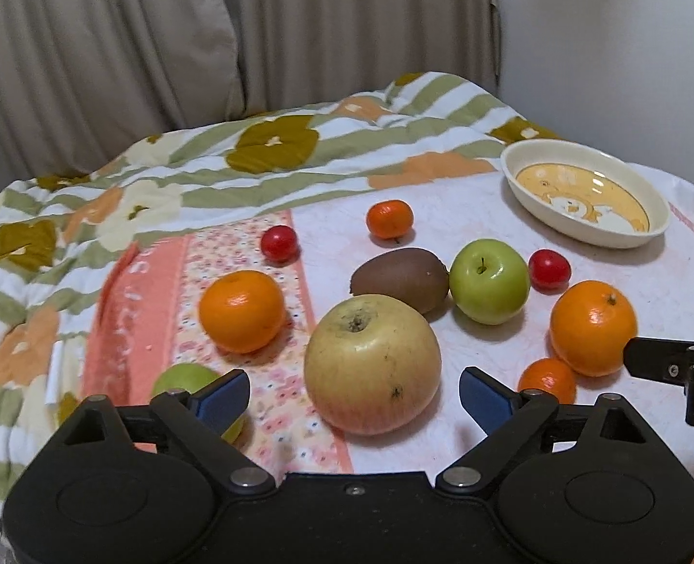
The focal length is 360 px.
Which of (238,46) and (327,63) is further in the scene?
(327,63)

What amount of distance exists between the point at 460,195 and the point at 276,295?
221 millimetres

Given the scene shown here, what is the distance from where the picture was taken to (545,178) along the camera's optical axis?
353 mm

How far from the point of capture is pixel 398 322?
166mm

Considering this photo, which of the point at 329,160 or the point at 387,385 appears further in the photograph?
the point at 329,160

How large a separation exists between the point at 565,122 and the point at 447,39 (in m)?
0.578

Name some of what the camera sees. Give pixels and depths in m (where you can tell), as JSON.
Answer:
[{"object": "kiwi", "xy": [400, 278], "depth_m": 0.224}, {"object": "cream bowl", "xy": [516, 178]}, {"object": "small green apple", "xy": [188, 376], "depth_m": 0.169}, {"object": "flowered quilt", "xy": [168, 183], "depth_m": 0.834}, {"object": "large yellow apple", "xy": [371, 364], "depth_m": 0.153}]

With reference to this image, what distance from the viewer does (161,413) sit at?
0.271ft

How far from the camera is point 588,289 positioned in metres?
0.179

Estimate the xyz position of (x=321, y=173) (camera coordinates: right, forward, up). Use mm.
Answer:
(-59, 795, 247)

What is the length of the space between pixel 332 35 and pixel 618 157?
1.049 meters

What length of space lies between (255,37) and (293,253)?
3.548ft

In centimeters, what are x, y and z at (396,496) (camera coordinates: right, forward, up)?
(0.9, 5.6, -3.8)

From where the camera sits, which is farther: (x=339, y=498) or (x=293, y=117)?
(x=293, y=117)

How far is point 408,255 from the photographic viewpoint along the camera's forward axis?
0.768 feet

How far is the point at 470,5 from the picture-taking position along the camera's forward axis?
1.044 meters

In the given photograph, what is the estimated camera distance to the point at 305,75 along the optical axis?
1.172 m

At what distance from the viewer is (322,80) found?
121.3 cm
